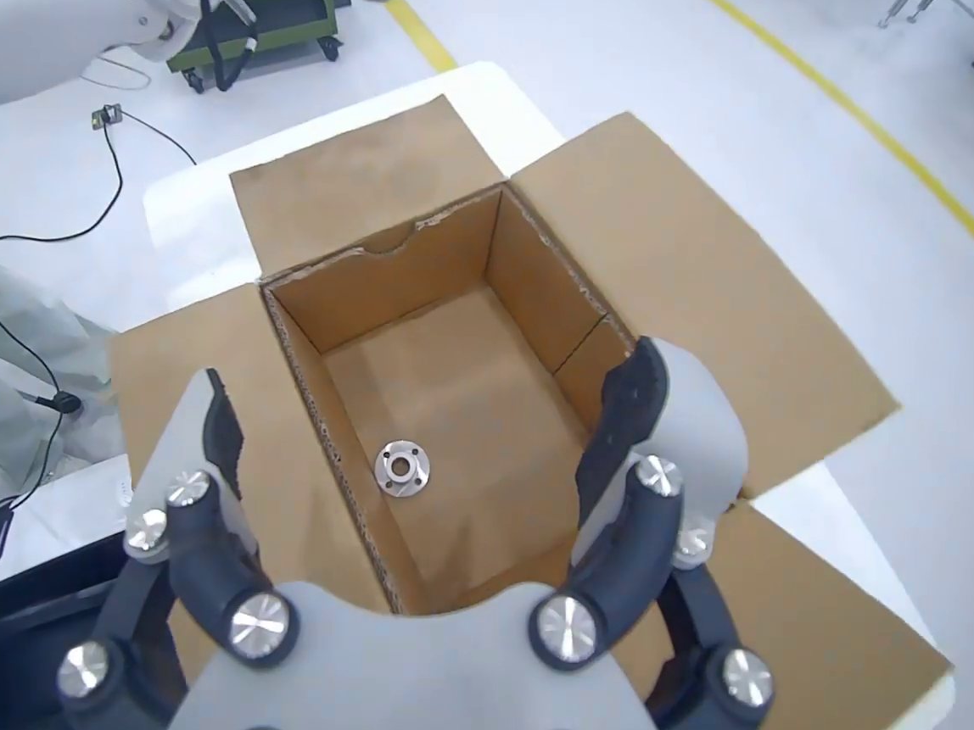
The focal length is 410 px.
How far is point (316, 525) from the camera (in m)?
0.26
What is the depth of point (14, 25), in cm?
24.8
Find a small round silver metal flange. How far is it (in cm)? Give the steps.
Position in the image: (402, 470)
Edges: (402, 440), (402, 497)
Size in the image = 497 - 440 = 57 px
Actual size ≈ 5.6 cm
Distance from the camera = focal length * actual size / size in the image = 410 * 5.6 / 57 = 40.3 cm
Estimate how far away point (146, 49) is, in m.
0.32
